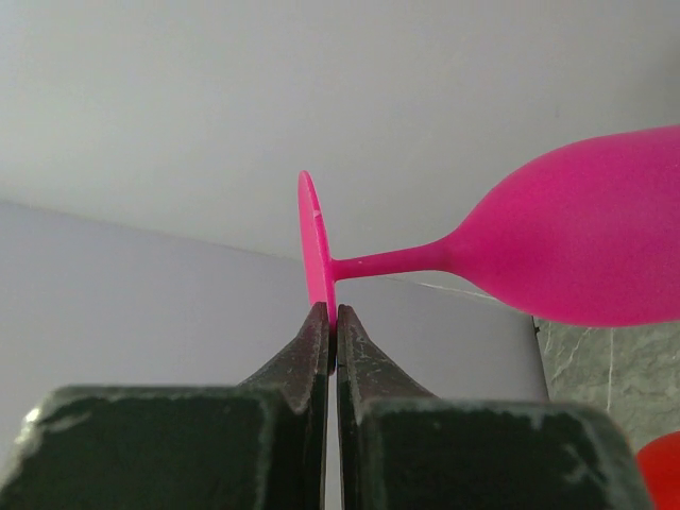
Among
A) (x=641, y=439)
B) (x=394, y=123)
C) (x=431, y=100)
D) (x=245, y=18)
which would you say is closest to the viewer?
(x=245, y=18)

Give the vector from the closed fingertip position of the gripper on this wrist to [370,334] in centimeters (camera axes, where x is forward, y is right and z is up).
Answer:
(40.6, 4.1, -8.3)

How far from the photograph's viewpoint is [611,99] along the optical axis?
1.142ft

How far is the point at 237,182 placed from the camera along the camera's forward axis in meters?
0.45

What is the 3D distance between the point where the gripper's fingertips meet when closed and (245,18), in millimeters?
259

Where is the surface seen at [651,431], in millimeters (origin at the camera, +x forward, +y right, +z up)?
(430, 327, -182)

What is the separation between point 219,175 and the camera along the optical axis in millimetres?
443

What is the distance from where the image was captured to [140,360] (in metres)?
0.45

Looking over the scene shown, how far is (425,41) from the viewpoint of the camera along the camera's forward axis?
0.31 m

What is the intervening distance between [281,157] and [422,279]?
30.0cm

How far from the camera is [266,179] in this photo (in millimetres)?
446

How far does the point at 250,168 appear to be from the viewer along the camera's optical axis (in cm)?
43.3

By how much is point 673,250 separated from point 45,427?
164 millimetres

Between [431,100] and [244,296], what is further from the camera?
[244,296]

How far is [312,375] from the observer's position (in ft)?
0.27

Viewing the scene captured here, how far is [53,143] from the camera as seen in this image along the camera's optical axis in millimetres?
411

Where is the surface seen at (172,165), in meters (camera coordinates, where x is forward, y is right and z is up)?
(0.431, -0.173, 0.096)

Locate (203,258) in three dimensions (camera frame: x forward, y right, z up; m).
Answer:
(0.527, -0.171, -0.001)

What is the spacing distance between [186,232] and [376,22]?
34.3cm

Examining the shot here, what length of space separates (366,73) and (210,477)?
0.35 m

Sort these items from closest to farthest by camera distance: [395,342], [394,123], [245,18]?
1. [245,18]
2. [394,123]
3. [395,342]

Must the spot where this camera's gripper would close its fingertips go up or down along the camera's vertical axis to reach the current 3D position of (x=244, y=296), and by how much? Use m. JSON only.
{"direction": "down", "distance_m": 0.030}

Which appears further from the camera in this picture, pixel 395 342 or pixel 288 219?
pixel 395 342

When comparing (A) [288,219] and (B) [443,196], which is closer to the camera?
(B) [443,196]

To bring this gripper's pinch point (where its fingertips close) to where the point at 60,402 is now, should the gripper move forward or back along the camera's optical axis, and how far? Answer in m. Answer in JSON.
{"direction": "back", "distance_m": 0.116}

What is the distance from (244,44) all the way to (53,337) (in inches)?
13.81

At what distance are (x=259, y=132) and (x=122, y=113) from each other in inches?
4.93
